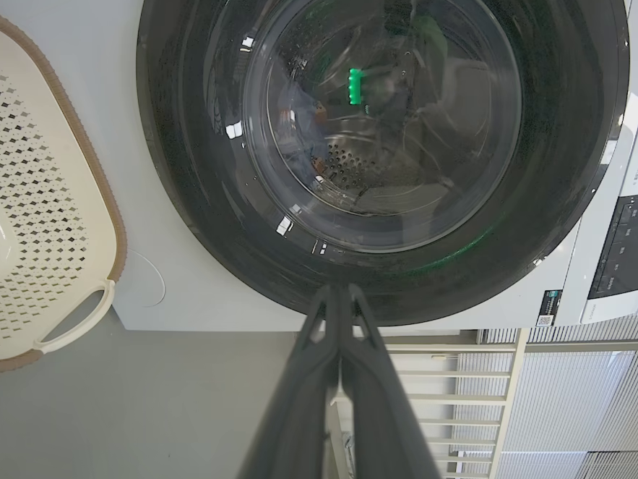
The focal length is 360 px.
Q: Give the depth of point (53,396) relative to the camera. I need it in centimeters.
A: 46.4 centimeters.
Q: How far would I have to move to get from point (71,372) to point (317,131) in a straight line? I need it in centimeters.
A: 45.5 centimeters.
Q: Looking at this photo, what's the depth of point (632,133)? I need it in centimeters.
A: 30.3 centimeters.
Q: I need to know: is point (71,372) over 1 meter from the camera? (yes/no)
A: No.
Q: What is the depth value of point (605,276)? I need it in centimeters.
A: 40.0 centimeters.
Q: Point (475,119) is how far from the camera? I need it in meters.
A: 0.345 meters.
